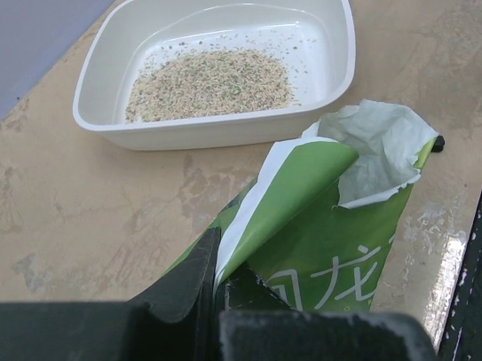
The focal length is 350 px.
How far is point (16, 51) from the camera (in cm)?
60.5
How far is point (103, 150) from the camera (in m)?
0.503
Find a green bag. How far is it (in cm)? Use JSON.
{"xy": [312, 225], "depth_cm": 15.3}
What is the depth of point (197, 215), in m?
0.418
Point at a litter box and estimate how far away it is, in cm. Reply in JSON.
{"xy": [283, 15], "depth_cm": 54.1}
